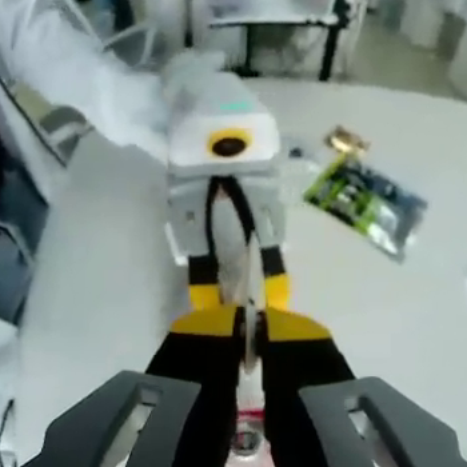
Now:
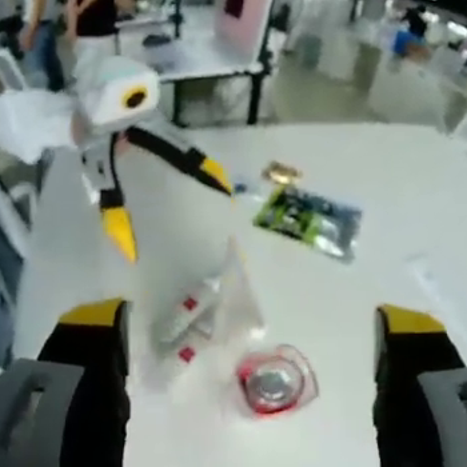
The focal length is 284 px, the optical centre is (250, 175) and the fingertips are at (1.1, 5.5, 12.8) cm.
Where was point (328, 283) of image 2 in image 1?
[377, 281]
